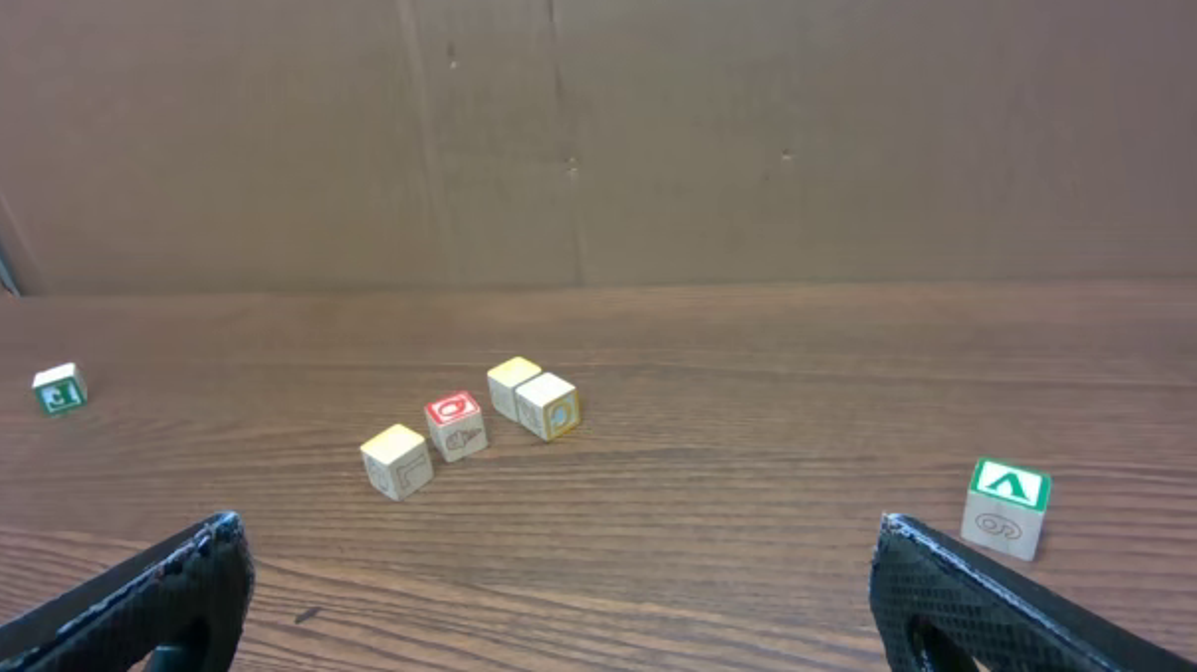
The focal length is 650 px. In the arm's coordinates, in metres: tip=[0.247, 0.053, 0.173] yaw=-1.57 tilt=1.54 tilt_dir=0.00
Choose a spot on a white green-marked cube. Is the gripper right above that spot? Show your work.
White green-marked cube: pixel (1009, 490)
Where the gripper would land: below the image
Error right in the image ~ 0.185 m
Error up in the image ~ 0.153 m
Image right, in the arm's axes = (cos(yaw), sin(yaw)) = (cos(-1.57), sin(-1.57)) = (0.001, -1.000)
Image up, in the arm's axes = (-sin(yaw), cos(yaw)) = (1.000, 0.001)
Move = error right * image right + error up * image up = 0.185 * (0.001, -1.000) + 0.153 * (1.000, 0.001) = (0.153, -0.185) m
New position = tip + move = (0.247, 0.053) + (0.153, -0.185) = (0.400, -0.132) m
Distance to move = sqrt(0.153**2 + (-0.185)**2) = 0.240 m
Lined up (within 0.02 m)? 0.240 >= 0.02, so no
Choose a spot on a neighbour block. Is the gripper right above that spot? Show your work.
Neighbour block: pixel (393, 452)
Where the gripper would land: below the image
Error right in the image ~ -0.119 m
Error up in the image ~ 0.237 m
Image right, in the arm's axes = (cos(yaw), sin(yaw)) = (cos(-1.57), sin(-1.57)) = (0.001, -1.000)
Image up, in the arm's axes = (-sin(yaw), cos(yaw)) = (1.000, 0.001)
Move = error right * image right + error up * image up = -0.119 * (0.001, -1.000) + 0.237 * (1.000, 0.001) = (0.237, 0.119) m
New position = tip + move = (0.247, 0.053) + (0.237, 0.119) = (0.484, 0.172) m
Distance to move = sqrt(0.237**2 + 0.119**2) = 0.265 m
Lined up (within 0.02 m)? 0.265 >= 0.02, so no
